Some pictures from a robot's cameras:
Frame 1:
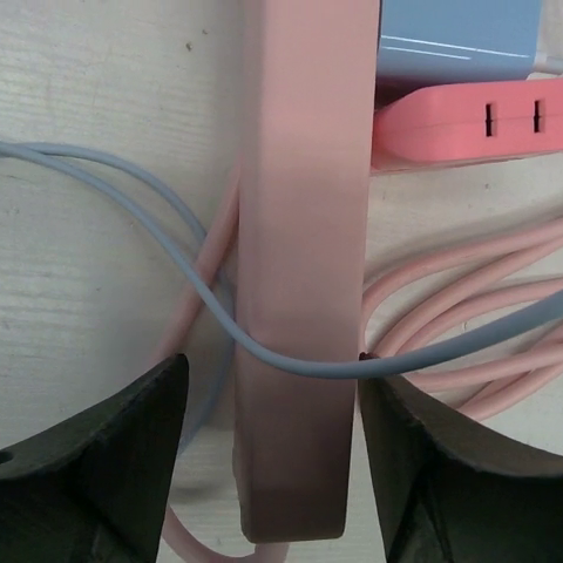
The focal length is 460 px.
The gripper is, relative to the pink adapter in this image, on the left.
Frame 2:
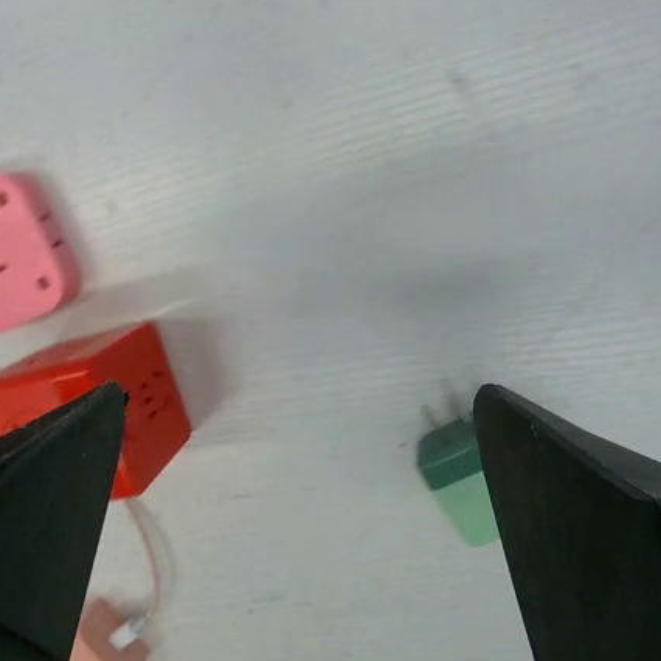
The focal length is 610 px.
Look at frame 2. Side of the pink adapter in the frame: left.
